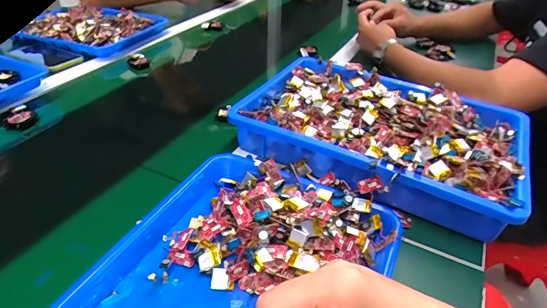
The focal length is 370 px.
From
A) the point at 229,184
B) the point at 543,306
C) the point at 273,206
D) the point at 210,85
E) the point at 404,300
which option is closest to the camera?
the point at 404,300

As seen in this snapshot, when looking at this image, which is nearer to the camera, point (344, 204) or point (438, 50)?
point (344, 204)

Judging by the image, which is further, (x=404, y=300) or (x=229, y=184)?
(x=229, y=184)

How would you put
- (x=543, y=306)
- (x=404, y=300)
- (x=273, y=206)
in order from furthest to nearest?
(x=543, y=306) → (x=273, y=206) → (x=404, y=300)

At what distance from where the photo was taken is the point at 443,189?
0.395 meters

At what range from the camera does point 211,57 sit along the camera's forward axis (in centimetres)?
212.9

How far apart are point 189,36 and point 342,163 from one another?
75.4cm

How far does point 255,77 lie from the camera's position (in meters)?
2.202

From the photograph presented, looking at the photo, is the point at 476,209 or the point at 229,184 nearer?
the point at 476,209

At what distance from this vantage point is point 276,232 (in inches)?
14.51

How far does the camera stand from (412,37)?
89.0 centimetres

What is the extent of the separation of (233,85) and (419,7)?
1.310 m

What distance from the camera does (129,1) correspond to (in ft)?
3.469

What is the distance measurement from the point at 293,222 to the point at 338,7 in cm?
265.9

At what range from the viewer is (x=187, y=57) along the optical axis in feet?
4.956

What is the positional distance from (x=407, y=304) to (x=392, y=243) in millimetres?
198

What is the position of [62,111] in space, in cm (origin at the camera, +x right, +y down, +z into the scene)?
(-40.5, -8.1, 70.1)

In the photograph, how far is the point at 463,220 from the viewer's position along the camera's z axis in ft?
1.336

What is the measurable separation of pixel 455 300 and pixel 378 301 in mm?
268

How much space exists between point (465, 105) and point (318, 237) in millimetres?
330

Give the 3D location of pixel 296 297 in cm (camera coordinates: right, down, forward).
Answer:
(1.2, 7.3, 18.7)

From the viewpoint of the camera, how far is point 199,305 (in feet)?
1.101

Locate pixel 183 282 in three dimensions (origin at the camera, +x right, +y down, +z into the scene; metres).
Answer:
(-0.087, 0.125, 0.354)
